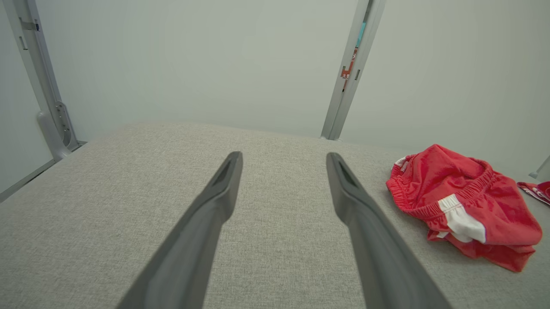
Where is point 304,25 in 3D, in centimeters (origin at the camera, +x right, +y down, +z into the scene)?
(8.7, -36.8, 63.4)

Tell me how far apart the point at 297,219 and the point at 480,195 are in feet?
0.714

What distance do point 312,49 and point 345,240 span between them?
597mm

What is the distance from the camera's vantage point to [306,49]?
2.188 feet

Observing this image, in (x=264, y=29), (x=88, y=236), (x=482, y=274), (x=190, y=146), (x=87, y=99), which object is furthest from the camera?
(x=87, y=99)

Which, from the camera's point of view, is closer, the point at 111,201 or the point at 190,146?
the point at 111,201

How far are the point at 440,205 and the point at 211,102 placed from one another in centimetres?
70.3

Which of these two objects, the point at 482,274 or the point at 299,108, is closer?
the point at 482,274

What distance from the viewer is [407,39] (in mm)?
648

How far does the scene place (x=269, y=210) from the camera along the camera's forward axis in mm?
263

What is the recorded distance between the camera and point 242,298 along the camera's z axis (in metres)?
0.180

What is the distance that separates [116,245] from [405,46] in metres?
0.845

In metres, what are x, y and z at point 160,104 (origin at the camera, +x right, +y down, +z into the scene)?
(-0.420, -0.152, 0.758)

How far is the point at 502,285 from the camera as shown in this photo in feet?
0.718

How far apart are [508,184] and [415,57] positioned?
569mm

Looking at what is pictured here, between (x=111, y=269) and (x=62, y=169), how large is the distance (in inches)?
8.45

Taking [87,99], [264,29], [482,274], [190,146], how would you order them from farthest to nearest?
[87,99] > [264,29] > [190,146] > [482,274]

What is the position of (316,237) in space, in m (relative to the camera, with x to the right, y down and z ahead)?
(0.048, 0.105, 0.241)

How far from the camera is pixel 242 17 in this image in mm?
625

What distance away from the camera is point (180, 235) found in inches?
2.42

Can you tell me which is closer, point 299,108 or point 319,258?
point 319,258

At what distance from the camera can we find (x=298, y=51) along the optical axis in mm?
668

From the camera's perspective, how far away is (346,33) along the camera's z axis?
0.644 meters
